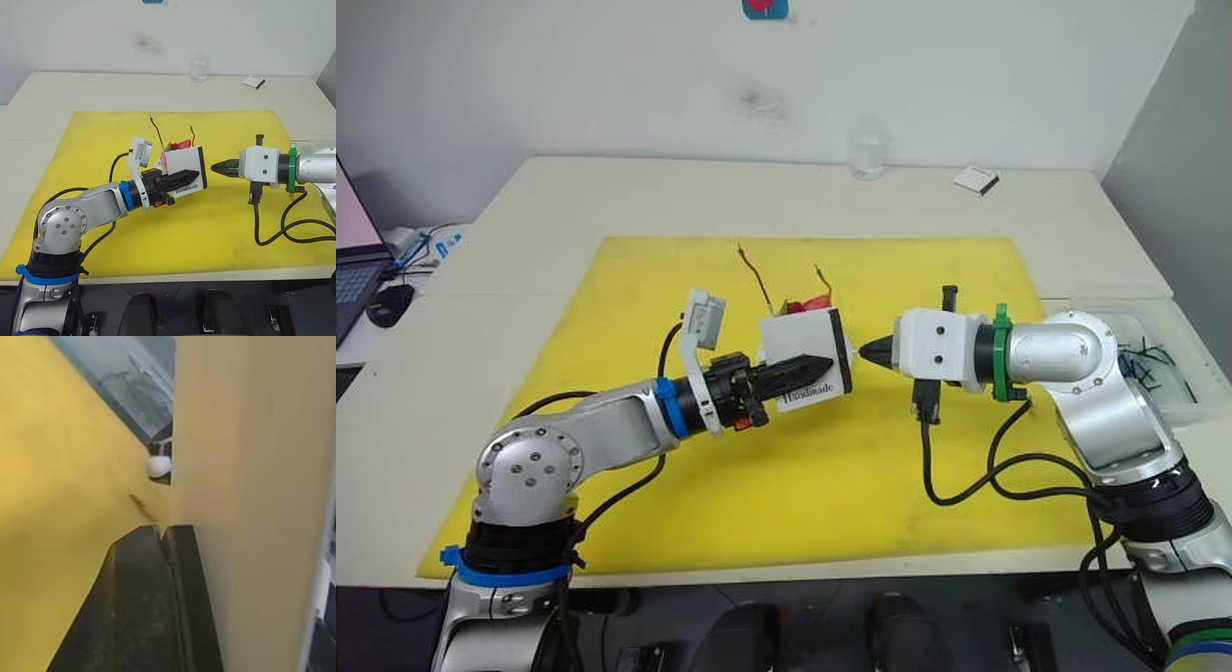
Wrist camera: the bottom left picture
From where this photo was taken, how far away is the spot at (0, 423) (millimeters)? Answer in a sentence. The camera is 303 mm from the spot at (0, 423).
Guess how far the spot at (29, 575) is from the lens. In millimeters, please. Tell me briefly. 242 mm or so.
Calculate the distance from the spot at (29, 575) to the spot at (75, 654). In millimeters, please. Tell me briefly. 182 mm
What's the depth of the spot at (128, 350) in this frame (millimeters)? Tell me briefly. Somewhere near 439 mm.
